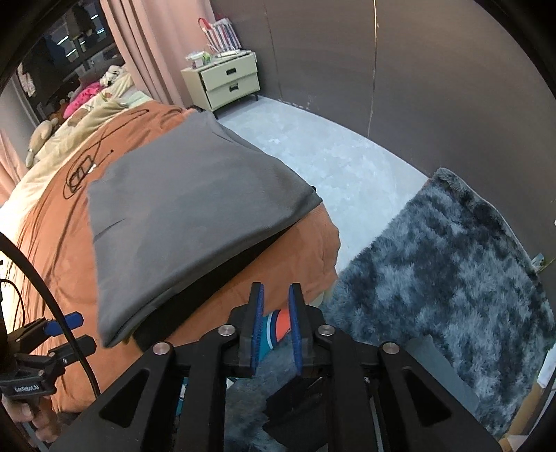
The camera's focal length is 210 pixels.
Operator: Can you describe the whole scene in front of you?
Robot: You are looking down at a bedroom with a bed on the left, where a folded grey cloth lies on an orange-brown cover. A mottled blue-grey rug covers part of the pale floor on the right, and a small cabinet with drawers stands near the far wall. Your dark gripper jaws reach in from the bottom.
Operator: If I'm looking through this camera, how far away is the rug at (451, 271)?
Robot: around 26.9 inches
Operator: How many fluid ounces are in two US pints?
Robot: Two US pints contain 32 US fluid ounces.
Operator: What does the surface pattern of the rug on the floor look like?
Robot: It has a mottled, shaggy pattern of lighter and darker blue-grey patches.
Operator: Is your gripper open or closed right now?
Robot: The gripper is open, with a gap between its two dark jaws.
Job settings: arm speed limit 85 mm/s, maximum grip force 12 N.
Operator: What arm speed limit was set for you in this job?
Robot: 85 mm/s
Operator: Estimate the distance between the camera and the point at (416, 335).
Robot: around 23.5 inches
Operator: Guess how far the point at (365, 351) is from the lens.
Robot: around 2.8 inches
